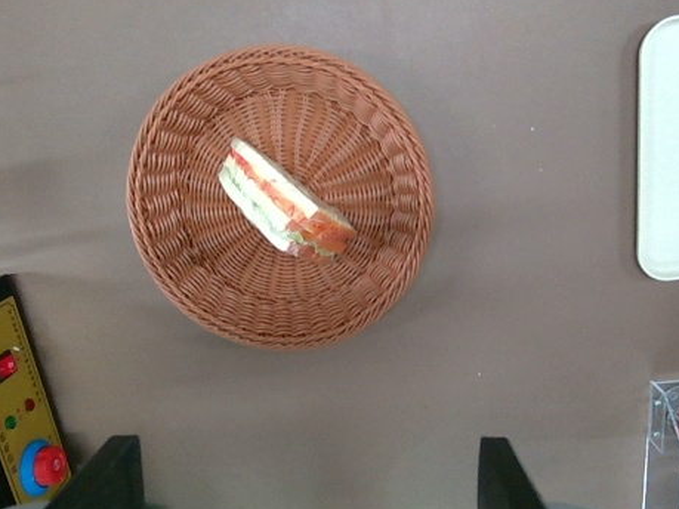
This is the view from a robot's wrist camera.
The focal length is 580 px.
Estimate the camera's range to the surface at column 639, row 167.
0.577 metres
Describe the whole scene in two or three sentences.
A round brown wicker basket holding a wedge-shaped sandwich sits on a plain grey surface. A white object with rounded corners is partly visible at the right edge, above a clear transparent object. At the lower left is part of a yellow panel with red and blue parts, and two dark gripper fingers show at the bottom edge.
how far away is the sandwich at column 284, row 200 from the camera in this shot
0.493 metres
Determine the distance from the sandwich at column 284, row 200 to the basket at column 176, row 255.
0.162 metres
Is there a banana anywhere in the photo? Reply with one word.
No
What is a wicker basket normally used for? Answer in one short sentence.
It is used for holding or carrying things such as food.
